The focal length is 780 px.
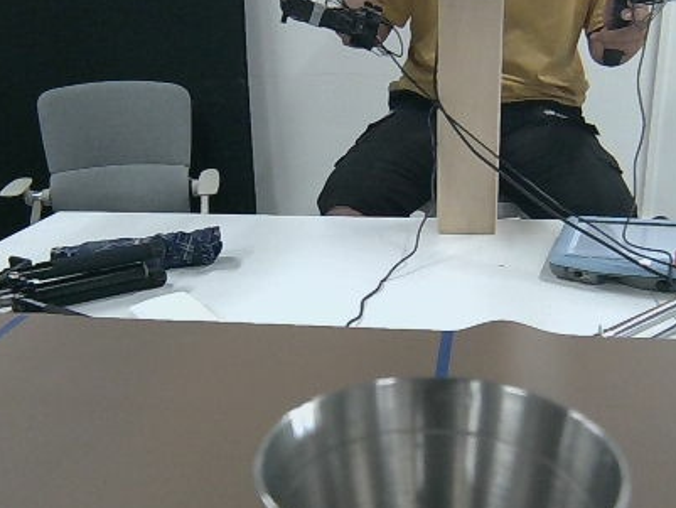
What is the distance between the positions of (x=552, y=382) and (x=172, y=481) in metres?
0.282

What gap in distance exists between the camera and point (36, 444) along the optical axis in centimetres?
53.4

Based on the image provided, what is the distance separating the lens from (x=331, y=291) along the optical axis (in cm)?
105.0

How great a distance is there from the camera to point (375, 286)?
3.487 feet

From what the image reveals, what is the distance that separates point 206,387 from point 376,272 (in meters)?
0.541

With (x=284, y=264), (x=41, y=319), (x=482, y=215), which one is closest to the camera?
(x=41, y=319)

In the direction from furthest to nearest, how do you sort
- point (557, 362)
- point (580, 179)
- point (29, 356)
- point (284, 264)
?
point (580, 179) → point (284, 264) → point (29, 356) → point (557, 362)

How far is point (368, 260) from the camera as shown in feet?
3.807

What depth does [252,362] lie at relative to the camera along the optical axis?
2.087 ft

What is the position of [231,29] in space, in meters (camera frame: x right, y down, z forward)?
(-0.316, -0.670, 2.378)

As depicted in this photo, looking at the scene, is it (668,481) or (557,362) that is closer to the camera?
(668,481)

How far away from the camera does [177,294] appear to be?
3.267 feet

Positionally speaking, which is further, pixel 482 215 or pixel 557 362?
pixel 482 215

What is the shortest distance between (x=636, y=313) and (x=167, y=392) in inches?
23.59

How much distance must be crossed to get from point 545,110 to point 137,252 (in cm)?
92.2

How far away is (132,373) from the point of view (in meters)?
0.627

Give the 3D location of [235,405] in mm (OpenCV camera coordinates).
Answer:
(-75, 111, 570)

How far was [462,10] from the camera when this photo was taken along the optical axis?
115.9 cm

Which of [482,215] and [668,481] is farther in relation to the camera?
[482,215]

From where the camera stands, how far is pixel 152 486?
1.579 ft

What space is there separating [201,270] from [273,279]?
0.118 m

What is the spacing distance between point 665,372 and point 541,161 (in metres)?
0.946

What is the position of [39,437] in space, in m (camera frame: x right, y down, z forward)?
(-0.206, 0.127, 0.544)
